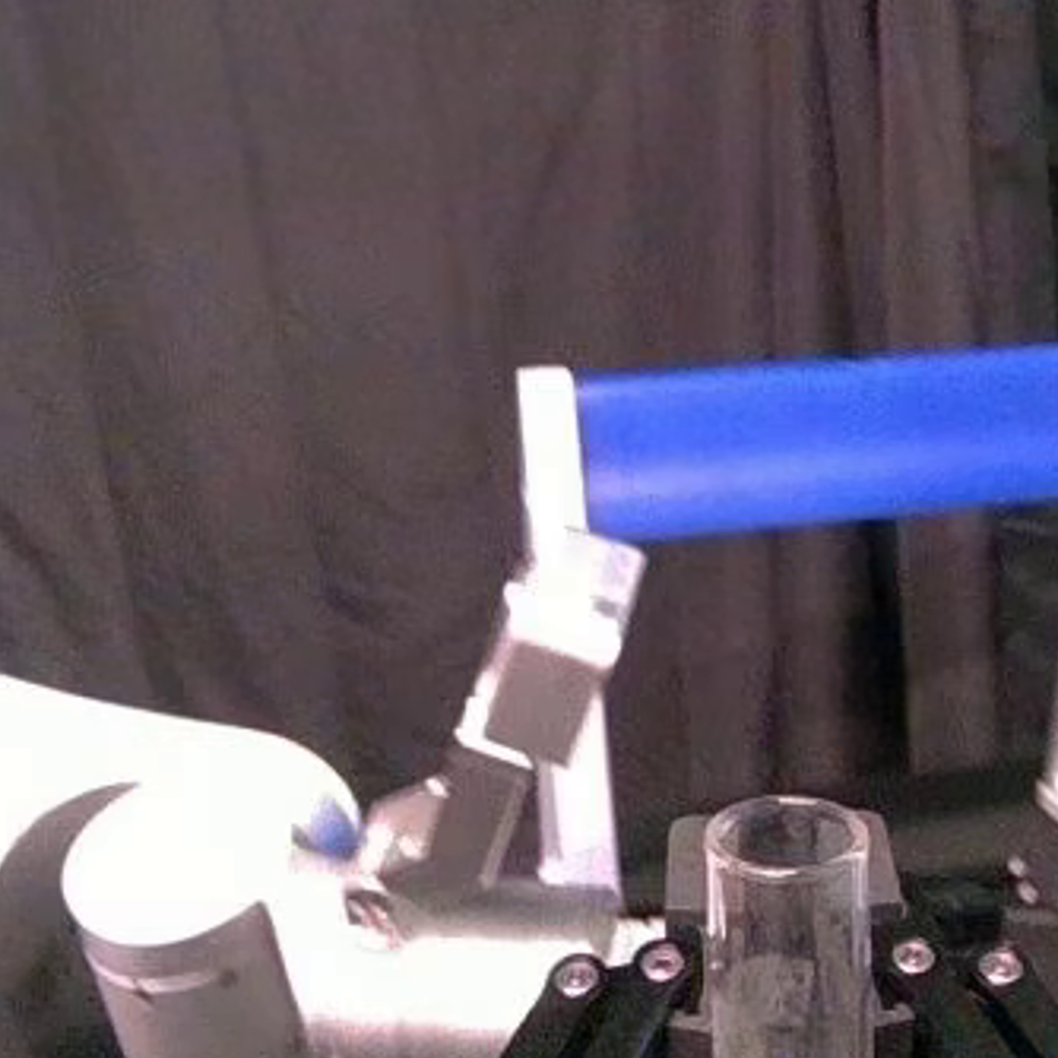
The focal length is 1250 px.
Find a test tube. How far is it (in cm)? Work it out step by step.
Position in the image: (806, 1012)
Opposite edges: (707, 950), (869, 950)
Size in pixels = 869 − 707 = 162 px
Actual size ≈ 1.9 cm
Depth = focal length × actual size ÷ size in pixels = 1250 × 1.9 ÷ 162 = 14.7 cm
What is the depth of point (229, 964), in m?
0.337
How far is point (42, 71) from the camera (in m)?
1.163
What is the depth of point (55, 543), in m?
1.208
